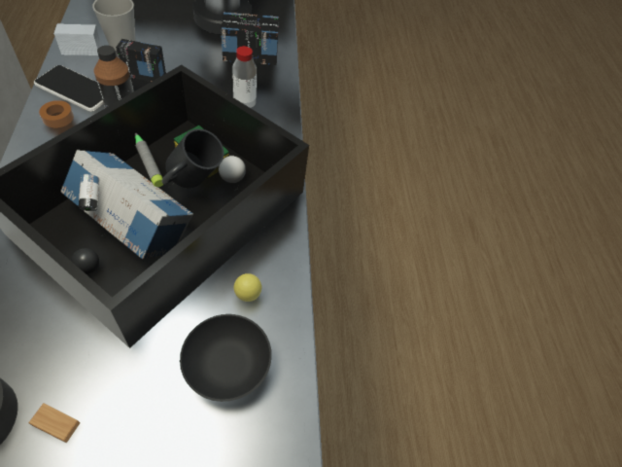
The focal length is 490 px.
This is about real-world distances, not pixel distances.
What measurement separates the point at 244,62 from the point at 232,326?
517 mm

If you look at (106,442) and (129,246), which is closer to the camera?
(106,442)

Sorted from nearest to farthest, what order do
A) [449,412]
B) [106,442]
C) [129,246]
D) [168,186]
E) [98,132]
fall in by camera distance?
[106,442], [129,246], [98,132], [168,186], [449,412]

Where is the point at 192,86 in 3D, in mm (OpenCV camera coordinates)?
(-216, -269, 896)

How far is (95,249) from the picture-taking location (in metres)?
0.79

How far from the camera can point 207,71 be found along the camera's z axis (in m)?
1.08

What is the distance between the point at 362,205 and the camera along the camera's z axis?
210.9 cm

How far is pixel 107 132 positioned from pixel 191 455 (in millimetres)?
533

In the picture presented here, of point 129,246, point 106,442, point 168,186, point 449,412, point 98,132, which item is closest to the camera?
point 106,442

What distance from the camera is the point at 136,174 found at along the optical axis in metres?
0.81

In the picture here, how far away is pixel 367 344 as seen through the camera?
1.74 metres

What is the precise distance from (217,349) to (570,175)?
7.158 ft

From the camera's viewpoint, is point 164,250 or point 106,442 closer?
point 106,442

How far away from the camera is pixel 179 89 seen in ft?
3.00

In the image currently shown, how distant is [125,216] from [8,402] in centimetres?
28.6

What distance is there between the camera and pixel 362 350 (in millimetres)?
1723

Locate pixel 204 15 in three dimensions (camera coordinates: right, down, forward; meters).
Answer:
(-0.249, -0.511, 1.149)

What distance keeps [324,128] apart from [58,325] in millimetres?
1823

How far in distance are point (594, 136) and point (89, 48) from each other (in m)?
2.44

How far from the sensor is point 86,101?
979mm

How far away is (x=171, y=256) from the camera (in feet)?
2.17

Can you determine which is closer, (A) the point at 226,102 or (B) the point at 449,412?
(A) the point at 226,102

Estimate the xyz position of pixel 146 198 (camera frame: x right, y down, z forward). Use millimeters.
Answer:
(-248, -52, 739)
